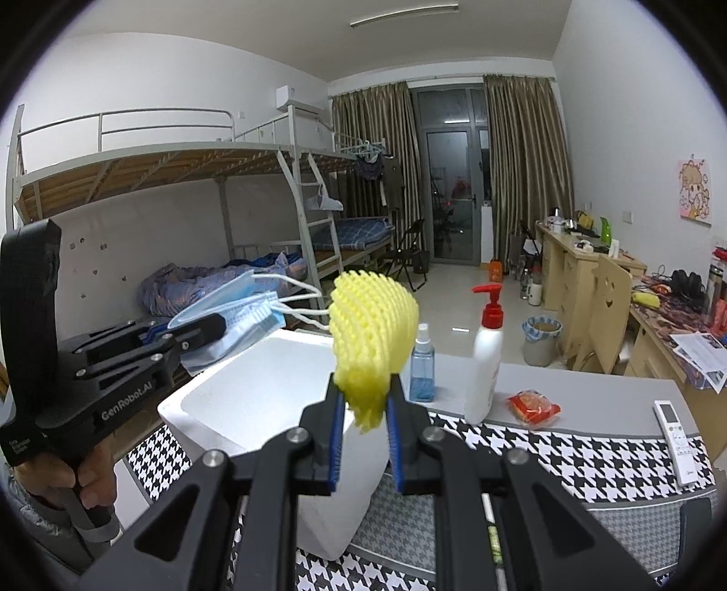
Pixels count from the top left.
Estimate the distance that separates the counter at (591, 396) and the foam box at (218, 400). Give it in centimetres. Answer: Best guess: 55.0 centimetres.
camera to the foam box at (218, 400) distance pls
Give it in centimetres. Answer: The foam box at (218, 400) sits about 24.9 centimetres away.
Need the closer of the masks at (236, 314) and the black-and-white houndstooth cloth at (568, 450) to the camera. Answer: That would be the masks.
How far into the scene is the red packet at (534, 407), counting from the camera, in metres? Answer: Roughly 0.332 metres.
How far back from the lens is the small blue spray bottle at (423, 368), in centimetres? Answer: Around 39.8 centimetres.
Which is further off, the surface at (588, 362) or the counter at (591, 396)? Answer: My answer is the surface at (588, 362).
